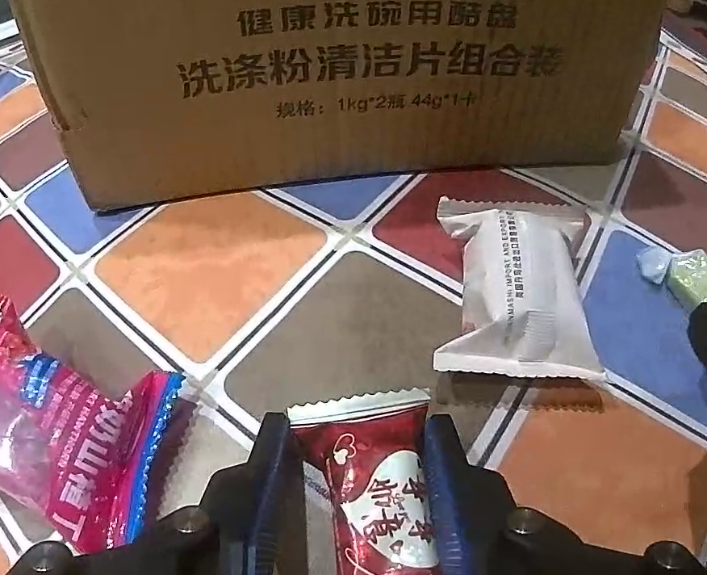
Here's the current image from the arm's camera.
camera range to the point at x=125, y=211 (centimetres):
18.7
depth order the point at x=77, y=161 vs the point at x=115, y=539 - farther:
point at x=77, y=161
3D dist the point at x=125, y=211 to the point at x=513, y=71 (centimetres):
16.0
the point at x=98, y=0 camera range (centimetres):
11.7
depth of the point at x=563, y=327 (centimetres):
12.4
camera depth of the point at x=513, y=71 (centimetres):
16.1
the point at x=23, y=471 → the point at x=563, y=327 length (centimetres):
14.3
